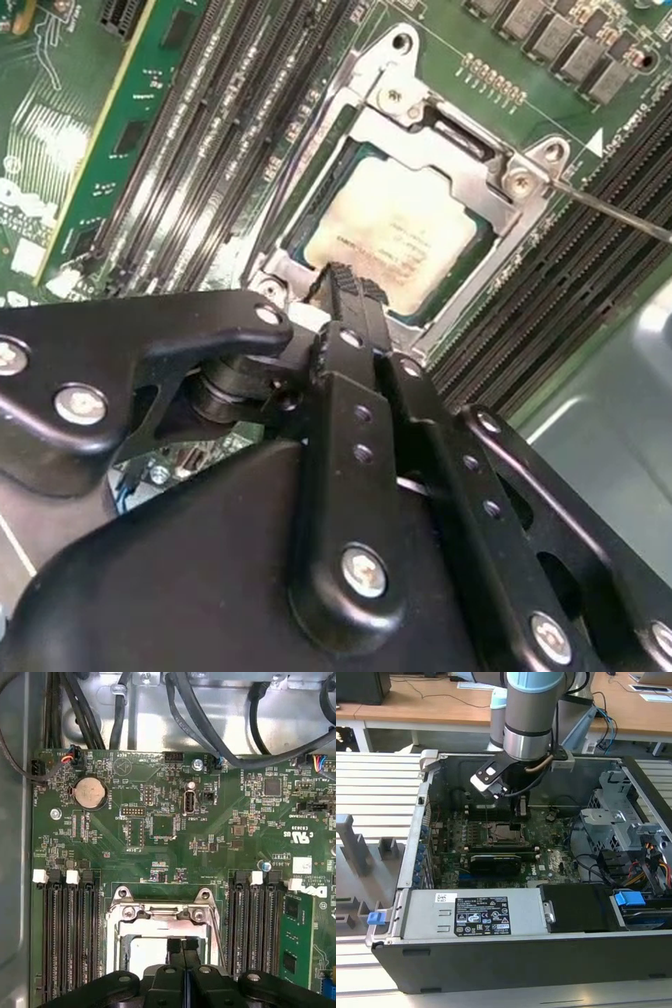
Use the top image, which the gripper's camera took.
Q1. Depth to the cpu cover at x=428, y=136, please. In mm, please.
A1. 159 mm

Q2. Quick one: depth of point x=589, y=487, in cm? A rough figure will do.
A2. 18 cm

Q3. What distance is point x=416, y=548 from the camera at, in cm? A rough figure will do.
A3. 8 cm

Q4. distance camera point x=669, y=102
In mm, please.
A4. 160 mm

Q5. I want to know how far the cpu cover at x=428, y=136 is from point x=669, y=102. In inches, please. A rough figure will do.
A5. 3 in

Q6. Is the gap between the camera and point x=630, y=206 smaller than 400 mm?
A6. Yes

